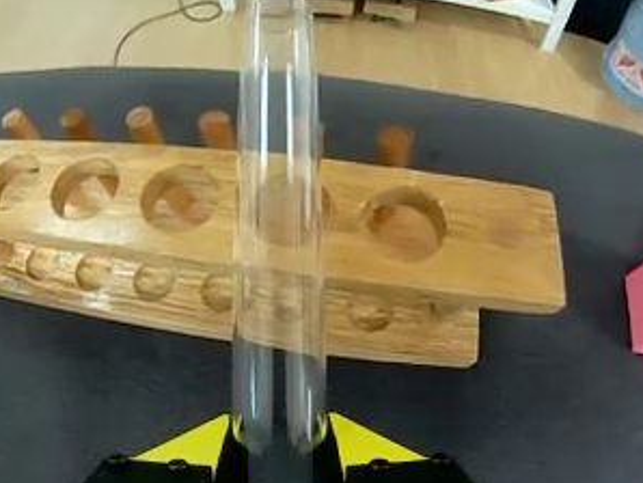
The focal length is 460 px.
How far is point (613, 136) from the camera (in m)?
0.231
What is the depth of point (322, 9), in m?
1.366
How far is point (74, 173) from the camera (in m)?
0.129
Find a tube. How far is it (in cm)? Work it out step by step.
Position in the image: (281, 281)
Edge pixels: (234, 362), (324, 362)
Span in the image = 324 − 234 = 90 px
Real span ≈ 1.9 cm
Distance from the camera = focal length × real span / span in the image = 460 × 1.9 / 90 = 9.7 cm
